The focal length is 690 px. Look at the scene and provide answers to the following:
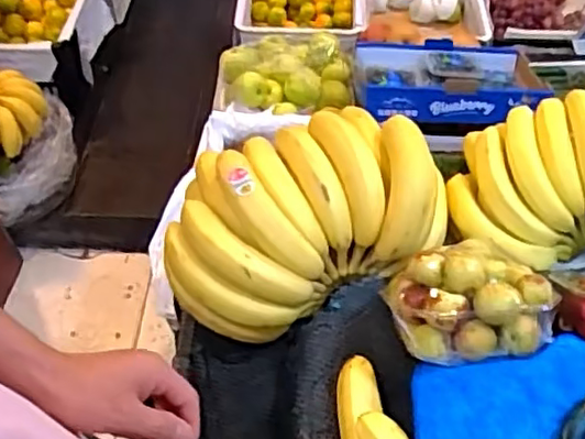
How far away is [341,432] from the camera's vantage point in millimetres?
595

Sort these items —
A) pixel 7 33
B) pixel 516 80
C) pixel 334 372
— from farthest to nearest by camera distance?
pixel 7 33 → pixel 516 80 → pixel 334 372

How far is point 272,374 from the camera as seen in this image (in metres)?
0.732

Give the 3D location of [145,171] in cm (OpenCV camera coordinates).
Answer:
(-42.5, -14.0, 200.5)

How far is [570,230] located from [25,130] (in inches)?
58.83

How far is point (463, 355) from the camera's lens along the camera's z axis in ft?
1.903

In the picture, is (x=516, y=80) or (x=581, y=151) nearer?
(x=581, y=151)

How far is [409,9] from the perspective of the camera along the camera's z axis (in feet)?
7.408

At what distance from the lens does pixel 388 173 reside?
0.727 m

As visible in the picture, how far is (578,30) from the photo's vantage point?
6.515ft

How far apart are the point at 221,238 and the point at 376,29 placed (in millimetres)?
1458

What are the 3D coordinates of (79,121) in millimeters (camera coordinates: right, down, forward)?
(-644, -296, 2103)

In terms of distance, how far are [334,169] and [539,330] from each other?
259mm

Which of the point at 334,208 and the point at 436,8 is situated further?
the point at 436,8

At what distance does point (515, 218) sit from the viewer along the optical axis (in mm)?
808

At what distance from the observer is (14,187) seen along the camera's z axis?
186.4 cm

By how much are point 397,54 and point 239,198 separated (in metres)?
1.146

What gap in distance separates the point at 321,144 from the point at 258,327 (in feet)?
0.666

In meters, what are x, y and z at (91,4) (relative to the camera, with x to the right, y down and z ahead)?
(-0.698, -0.746, 2.423)

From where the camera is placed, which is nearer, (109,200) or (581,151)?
(581,151)

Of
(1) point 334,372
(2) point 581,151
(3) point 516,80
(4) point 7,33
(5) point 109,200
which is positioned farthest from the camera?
(4) point 7,33

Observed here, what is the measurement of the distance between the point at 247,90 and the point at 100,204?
54.2cm

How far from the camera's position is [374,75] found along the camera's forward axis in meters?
1.554
